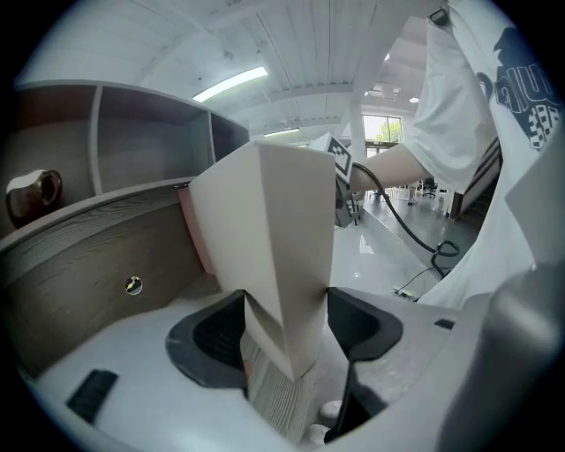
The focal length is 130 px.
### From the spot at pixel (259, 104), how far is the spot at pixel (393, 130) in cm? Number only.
435

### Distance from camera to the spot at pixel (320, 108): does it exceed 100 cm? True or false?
true

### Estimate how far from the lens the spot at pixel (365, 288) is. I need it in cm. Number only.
110

